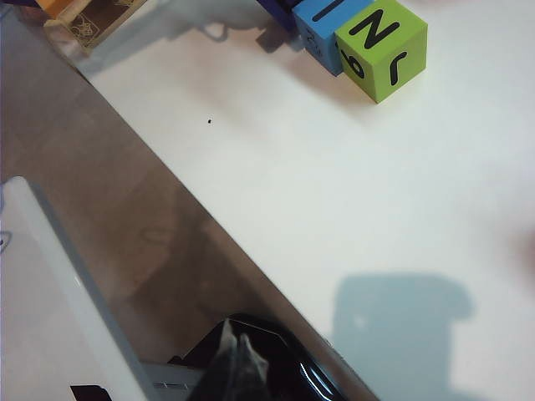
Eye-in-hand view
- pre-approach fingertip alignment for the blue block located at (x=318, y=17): 0.04 metres right, then 0.04 metres up.
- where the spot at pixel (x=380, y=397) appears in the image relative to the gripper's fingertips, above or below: Below.
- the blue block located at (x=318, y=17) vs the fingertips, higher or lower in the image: Higher.
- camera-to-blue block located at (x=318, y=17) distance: 0.32 metres.
